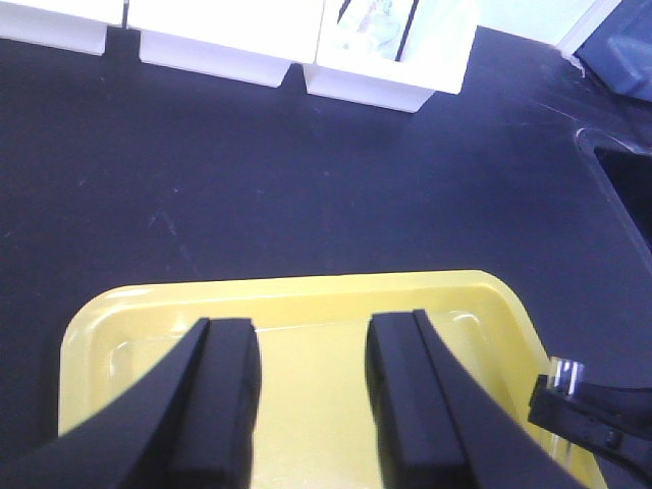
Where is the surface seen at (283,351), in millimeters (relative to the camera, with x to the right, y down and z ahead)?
(-21, 87, 340)

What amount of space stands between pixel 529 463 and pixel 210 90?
16.95 inches

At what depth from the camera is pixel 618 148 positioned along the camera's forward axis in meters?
0.66

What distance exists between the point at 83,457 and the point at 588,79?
834mm

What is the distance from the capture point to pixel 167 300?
30.0cm

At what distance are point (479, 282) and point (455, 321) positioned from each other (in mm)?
37

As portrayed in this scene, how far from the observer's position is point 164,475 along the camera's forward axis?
7.3 centimetres

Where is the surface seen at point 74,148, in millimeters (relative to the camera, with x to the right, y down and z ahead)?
(-176, -55, 369)

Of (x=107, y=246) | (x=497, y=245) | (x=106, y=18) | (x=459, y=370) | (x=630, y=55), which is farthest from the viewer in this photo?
(x=630, y=55)

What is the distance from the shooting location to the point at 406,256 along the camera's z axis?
16.81 inches

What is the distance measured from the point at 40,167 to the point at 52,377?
0.489 feet

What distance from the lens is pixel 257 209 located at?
397 mm

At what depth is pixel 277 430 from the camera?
0.31 meters

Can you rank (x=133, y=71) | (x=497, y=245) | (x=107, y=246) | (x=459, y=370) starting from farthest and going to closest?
1. (x=497, y=245)
2. (x=133, y=71)
3. (x=107, y=246)
4. (x=459, y=370)

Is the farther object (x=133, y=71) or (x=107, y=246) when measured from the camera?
(x=133, y=71)

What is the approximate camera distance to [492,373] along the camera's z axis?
392 mm

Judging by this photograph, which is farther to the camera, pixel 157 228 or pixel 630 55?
pixel 630 55

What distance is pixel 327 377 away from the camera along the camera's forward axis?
341 mm

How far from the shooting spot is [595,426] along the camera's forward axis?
27.2 cm

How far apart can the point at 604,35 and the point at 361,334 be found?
634 millimetres

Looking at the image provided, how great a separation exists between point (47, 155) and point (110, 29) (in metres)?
0.15

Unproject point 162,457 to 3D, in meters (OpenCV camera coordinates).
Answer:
(-0.022, 0.034, 0.074)

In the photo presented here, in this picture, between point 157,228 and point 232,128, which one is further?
point 232,128
